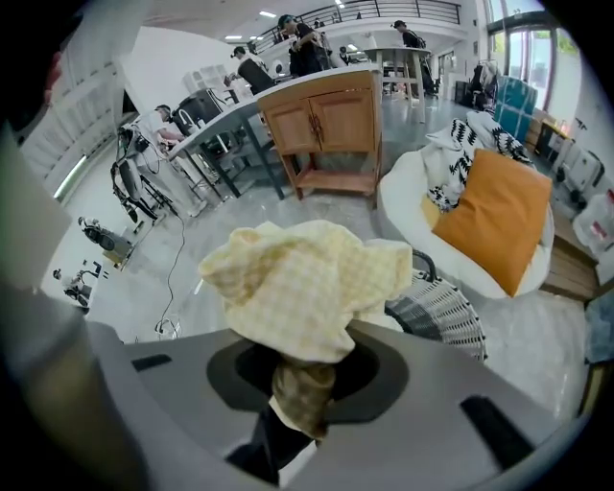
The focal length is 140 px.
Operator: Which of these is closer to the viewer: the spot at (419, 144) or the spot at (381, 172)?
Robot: spot at (419, 144)
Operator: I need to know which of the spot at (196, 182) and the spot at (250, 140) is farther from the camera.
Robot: spot at (196, 182)
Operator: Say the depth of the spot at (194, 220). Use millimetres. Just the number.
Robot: 1607
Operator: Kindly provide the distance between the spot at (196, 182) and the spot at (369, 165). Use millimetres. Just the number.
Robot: 2601
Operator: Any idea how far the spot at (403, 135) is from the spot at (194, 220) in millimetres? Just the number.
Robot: 2372
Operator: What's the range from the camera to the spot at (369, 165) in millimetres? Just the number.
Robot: 968
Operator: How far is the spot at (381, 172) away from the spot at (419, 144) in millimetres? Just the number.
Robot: 363
